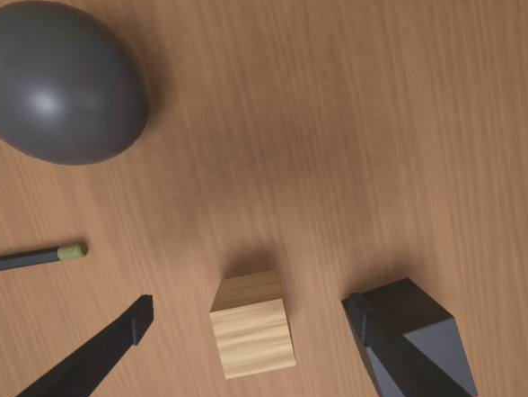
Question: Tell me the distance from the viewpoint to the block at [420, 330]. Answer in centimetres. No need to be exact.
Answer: It's 13 cm away.

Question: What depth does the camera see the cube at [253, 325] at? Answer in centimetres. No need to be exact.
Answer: Roughly 14 cm from the viewpoint.

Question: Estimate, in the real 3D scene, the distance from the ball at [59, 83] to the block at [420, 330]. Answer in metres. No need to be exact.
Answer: Somewhere around 0.18 m.

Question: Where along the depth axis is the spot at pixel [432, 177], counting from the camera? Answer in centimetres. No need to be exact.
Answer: Estimated at 16 cm.

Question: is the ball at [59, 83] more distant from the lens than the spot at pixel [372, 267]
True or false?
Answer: false

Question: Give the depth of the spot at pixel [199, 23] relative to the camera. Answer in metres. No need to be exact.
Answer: About 0.15 m from the camera.

